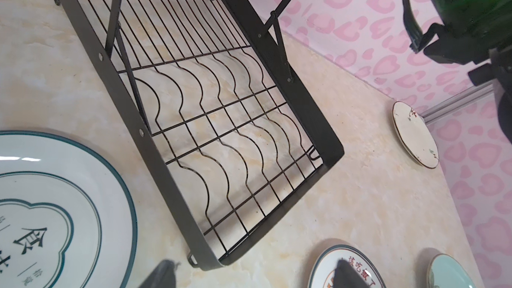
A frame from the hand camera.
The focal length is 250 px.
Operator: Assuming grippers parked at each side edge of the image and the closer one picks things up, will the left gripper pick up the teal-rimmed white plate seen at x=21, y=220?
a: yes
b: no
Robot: a
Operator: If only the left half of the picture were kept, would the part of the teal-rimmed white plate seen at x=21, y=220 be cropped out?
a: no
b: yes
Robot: a
